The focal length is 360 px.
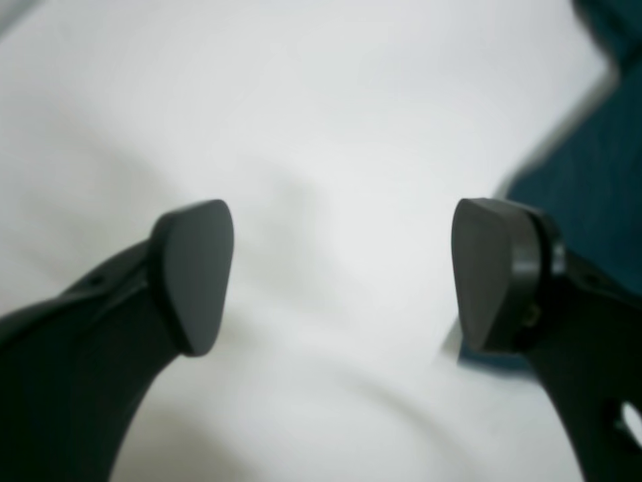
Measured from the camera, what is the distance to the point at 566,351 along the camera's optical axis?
68 millimetres

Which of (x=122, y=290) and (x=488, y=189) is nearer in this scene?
(x=122, y=290)

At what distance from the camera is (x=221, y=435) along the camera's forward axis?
0.855 feet

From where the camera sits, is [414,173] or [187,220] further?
[414,173]

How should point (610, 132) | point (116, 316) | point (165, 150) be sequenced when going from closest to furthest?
point (116, 316), point (610, 132), point (165, 150)

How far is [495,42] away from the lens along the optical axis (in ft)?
0.727

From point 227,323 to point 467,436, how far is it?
17.3 centimetres

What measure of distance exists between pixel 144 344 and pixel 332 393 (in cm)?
18.0

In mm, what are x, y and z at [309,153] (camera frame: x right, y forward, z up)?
(-7, 256, 61)

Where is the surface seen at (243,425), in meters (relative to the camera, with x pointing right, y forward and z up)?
(-0.053, 0.256, -0.128)

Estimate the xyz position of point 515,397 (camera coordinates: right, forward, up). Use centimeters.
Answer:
(11.1, 19.7, -9.0)

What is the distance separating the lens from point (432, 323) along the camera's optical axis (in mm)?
218

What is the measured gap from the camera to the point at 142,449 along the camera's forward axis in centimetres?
28.2

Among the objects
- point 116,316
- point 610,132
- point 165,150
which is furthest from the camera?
point 165,150

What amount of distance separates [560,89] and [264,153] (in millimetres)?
196

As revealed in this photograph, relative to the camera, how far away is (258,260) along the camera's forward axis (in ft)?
0.861

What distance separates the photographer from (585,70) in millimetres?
204

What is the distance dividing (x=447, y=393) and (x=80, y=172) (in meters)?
0.336

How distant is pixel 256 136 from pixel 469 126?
149 mm

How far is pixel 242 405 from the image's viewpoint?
0.257 metres

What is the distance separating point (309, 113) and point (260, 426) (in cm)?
21.9

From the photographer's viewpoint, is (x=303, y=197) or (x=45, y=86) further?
(x=45, y=86)

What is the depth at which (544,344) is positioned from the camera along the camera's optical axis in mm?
74
